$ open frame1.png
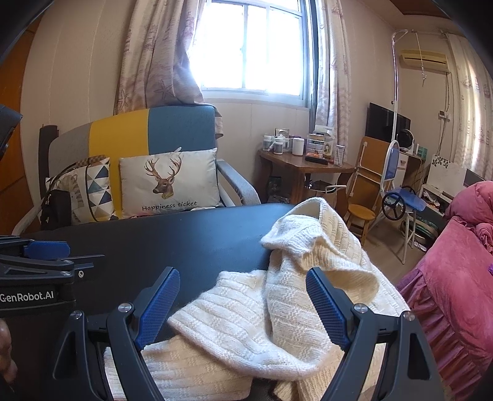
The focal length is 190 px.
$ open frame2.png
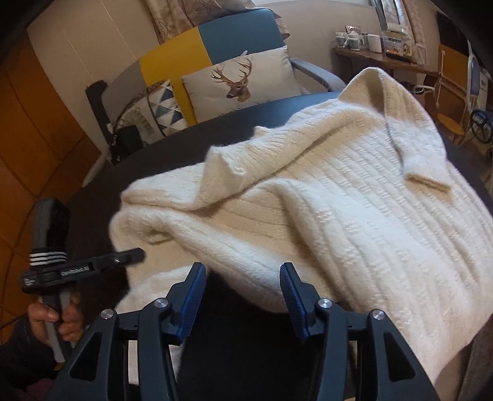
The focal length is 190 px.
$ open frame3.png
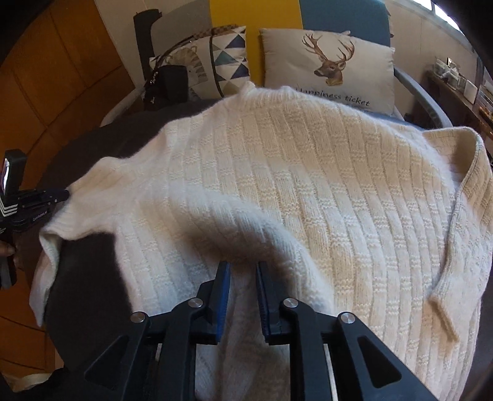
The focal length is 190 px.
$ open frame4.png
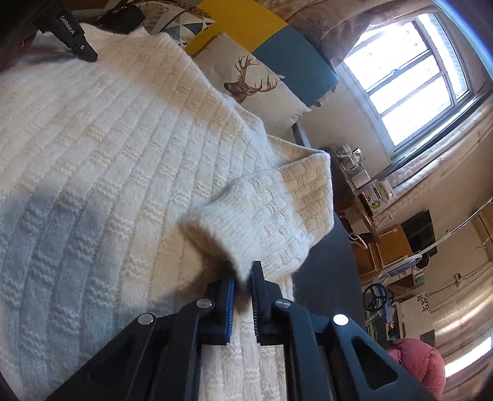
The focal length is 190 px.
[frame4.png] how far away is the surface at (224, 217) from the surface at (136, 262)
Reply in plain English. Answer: Just about 6.2 cm.
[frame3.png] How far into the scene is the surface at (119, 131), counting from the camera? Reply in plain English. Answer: The depth is 37.1 cm.
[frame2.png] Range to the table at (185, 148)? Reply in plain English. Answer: That's 39.7 cm.
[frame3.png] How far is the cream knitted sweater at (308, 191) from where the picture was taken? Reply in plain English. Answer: 16.0 cm or so.
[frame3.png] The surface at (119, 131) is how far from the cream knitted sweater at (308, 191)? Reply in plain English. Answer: I get 46.6 cm.
